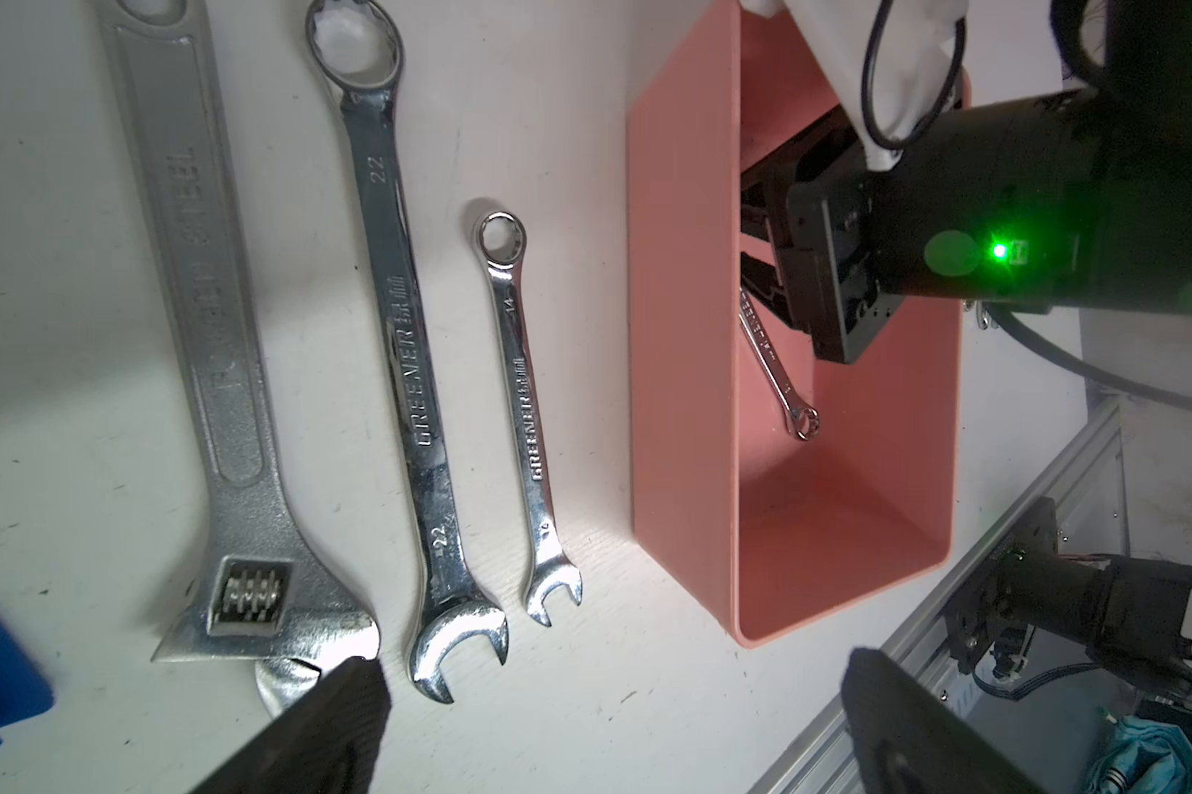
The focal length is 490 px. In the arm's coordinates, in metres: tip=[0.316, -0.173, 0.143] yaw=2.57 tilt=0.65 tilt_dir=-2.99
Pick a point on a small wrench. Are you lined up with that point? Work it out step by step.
Small wrench: at (802, 419)
Where the gripper would land if lowered vertically: (468, 510)
Error right in the picture ≈ 0.201 m
Error up in the picture ≈ 0.027 m
Picture right, in the arm's axes = (cos(yaw), sin(yaw)) = (cos(2.57), sin(2.57)) = (-0.841, 0.541)
Picture up, in the arm's axes = (-sin(yaw), cos(yaw)) = (-0.541, -0.841)
Move = error right * picture right + error up * picture up = 0.201 * (-0.841, 0.541) + 0.027 * (-0.541, -0.841) = (-0.184, 0.086) m
New position = tip + move = (0.316, -0.173) + (-0.184, 0.086) = (0.132, -0.087) m
Distance to move = sqrt((-0.184)^2 + 0.086^2) = 0.203 m
Lined up (within 0.02 m)? 0.203 >= 0.02, so no
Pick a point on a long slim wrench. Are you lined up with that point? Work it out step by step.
Long slim wrench: at (551, 573)
Where the gripper would land if lowered vertically: (468, 510)
Error right in the picture ≈ 0.036 m
Error up in the picture ≈ -0.032 m
Picture right, in the arm's axes = (cos(yaw), sin(yaw)) = (cos(2.57), sin(2.57)) = (-0.841, 0.541)
Picture up, in the arm's axes = (-sin(yaw), cos(yaw)) = (-0.541, -0.841)
Move = error right * picture right + error up * picture up = 0.036 * (-0.841, 0.541) + (-0.032) * (-0.541, -0.841) = (-0.013, 0.046) m
New position = tip + move = (0.316, -0.173) + (-0.013, 0.046) = (0.303, -0.127) m
Distance to move = sqrt((-0.013)^2 + 0.046^2) = 0.048 m
Lined up (within 0.02 m)? 0.048 >= 0.02, so no
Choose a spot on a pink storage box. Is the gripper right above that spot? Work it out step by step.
Pink storage box: at (851, 537)
Where the gripper would land if lowered vertically: (468, 510)
Error right in the picture ≈ 0.194 m
Error up in the picture ≈ -0.030 m
Picture right, in the arm's axes = (cos(yaw), sin(yaw)) = (cos(2.57), sin(2.57)) = (-0.841, 0.541)
Picture up, in the arm's axes = (-sin(yaw), cos(yaw)) = (-0.541, -0.841)
Move = error right * picture right + error up * picture up = 0.194 * (-0.841, 0.541) + (-0.030) * (-0.541, -0.841) = (-0.147, 0.130) m
New position = tip + move = (0.316, -0.173) + (-0.147, 0.130) = (0.169, -0.043) m
Distance to move = sqrt((-0.147)^2 + 0.130^2) = 0.196 m
Lined up (within 0.02 m)? 0.196 >= 0.02, so no
